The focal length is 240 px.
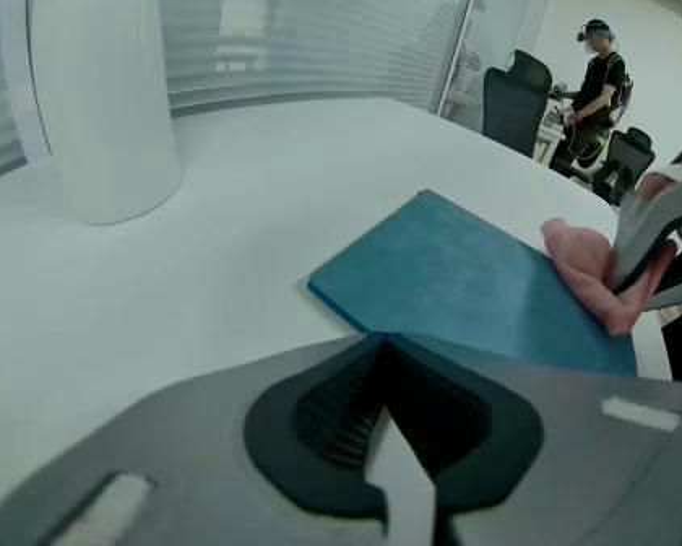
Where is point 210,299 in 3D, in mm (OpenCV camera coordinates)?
(-72, 17, 133)

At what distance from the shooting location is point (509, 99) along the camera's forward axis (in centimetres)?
78.4

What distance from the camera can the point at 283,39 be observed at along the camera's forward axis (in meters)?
0.296

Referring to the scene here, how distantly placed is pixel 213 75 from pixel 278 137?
16.8cm

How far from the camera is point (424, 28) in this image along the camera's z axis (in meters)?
0.455

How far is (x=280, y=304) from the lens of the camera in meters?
0.139

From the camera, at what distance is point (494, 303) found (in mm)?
145

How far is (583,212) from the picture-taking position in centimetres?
28.4

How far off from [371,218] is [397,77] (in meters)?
0.613

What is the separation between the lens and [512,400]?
5.3cm

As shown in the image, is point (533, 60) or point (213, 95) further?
point (533, 60)

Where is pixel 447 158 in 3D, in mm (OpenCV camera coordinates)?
(158, -168, 315)

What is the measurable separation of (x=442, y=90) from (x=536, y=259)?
0.906 metres

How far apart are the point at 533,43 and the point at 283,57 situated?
111.26 inches

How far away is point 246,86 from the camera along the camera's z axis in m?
0.322

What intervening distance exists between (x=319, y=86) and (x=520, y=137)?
1057mm

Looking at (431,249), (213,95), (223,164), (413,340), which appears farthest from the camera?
(213,95)

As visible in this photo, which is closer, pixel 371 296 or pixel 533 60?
pixel 371 296

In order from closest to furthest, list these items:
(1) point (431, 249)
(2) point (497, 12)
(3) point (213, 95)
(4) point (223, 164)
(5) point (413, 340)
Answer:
1. (5) point (413, 340)
2. (1) point (431, 249)
3. (4) point (223, 164)
4. (3) point (213, 95)
5. (2) point (497, 12)

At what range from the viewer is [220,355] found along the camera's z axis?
11.7 cm

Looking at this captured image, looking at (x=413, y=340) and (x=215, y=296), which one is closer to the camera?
(x=413, y=340)

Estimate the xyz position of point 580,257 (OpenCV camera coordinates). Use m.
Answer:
(0.200, -0.002, 0.152)

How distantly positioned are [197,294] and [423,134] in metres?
0.426
